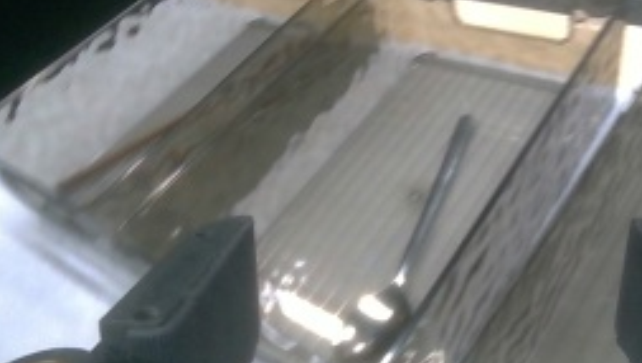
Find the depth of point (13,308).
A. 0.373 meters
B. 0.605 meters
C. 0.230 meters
A.
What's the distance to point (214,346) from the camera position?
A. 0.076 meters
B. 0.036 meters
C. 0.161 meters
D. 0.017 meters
A.
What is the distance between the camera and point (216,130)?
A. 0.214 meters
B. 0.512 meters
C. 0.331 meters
C.
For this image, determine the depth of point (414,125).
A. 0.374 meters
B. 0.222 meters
A.
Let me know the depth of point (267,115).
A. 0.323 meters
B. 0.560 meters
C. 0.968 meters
A.
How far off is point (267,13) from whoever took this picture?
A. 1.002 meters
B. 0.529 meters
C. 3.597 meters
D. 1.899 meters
B.
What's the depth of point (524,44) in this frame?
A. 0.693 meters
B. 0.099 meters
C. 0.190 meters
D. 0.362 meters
D.
